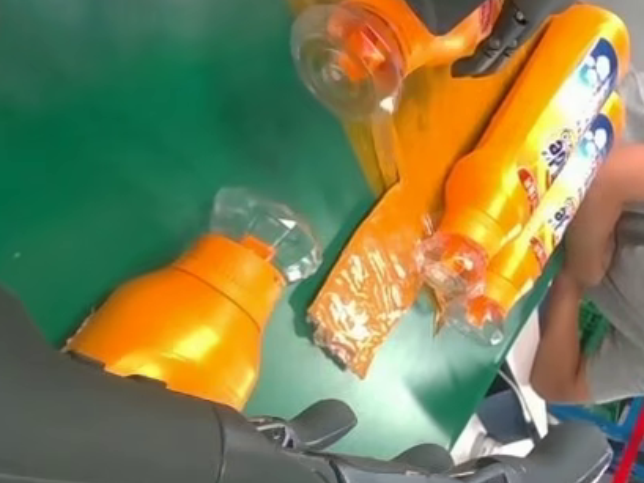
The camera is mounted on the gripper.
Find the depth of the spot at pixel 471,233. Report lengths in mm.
around 514 millimeters
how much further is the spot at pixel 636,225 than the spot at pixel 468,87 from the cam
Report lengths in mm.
around 309 millimeters
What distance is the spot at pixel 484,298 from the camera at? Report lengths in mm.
around 607 millimeters
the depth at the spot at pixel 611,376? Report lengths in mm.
around 960 millimeters
